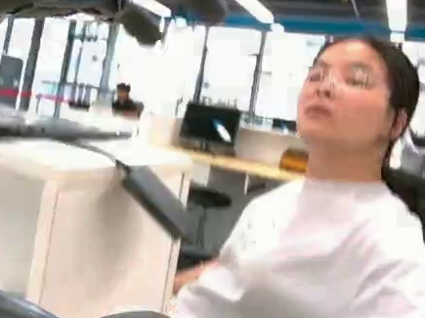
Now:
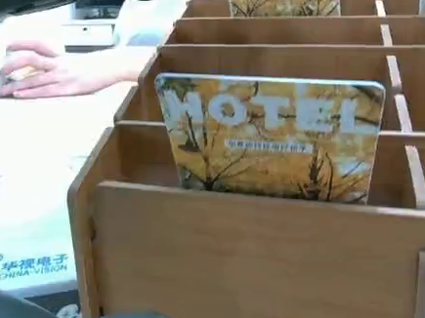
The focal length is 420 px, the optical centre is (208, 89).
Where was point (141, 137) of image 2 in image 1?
out of view
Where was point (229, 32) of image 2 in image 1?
out of view
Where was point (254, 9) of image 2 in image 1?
out of view
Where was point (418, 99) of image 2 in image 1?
out of view
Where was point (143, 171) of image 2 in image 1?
out of view
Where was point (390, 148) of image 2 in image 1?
out of view
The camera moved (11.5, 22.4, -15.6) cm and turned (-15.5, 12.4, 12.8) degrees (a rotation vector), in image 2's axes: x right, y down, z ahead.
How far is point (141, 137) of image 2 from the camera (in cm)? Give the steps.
Same point in image 1: out of view, so can't triangulate
Depth by eye ≈ 15.2 cm
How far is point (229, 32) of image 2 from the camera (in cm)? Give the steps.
Same point in image 1: out of view, so can't triangulate
Depth by eye ≈ 20.2 cm
